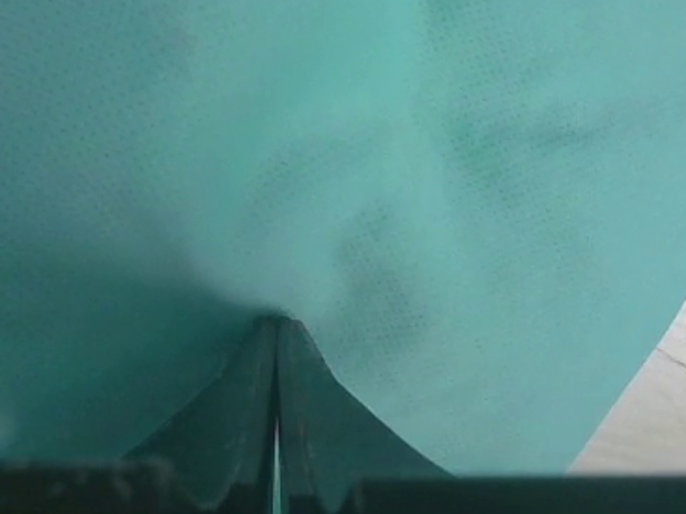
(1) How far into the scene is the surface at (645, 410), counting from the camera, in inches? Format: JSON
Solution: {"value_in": 9.1}
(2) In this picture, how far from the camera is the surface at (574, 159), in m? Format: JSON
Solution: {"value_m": 0.161}
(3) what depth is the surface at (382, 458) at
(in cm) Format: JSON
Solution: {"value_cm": 8.0}
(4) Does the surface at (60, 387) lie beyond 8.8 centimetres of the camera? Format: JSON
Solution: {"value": true}
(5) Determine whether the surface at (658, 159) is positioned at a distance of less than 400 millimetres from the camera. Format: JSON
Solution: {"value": true}
